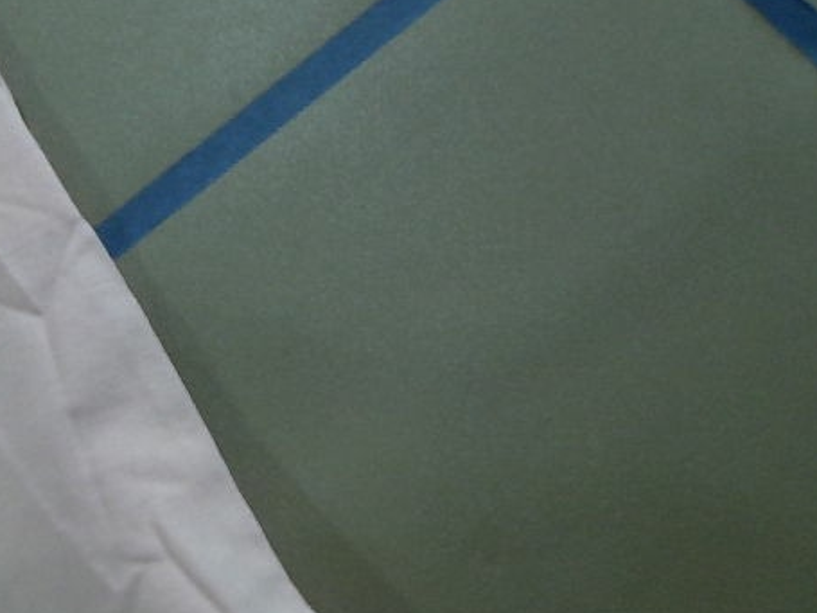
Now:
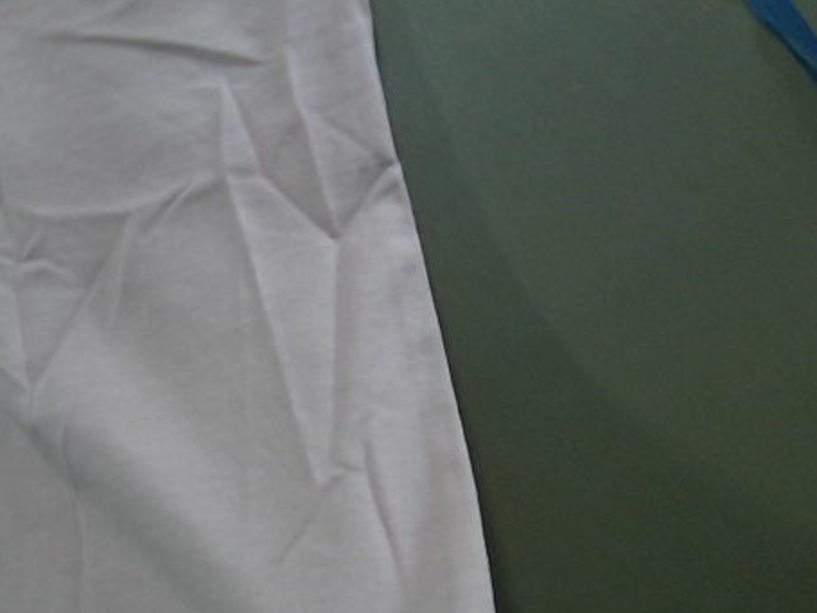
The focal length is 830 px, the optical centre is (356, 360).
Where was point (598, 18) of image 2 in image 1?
out of view
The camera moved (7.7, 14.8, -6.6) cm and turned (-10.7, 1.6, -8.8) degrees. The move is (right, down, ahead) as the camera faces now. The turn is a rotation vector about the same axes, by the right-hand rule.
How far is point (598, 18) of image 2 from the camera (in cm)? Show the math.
Match in image 1: out of view, so can't triangulate
Depth ≈ 22.7 cm
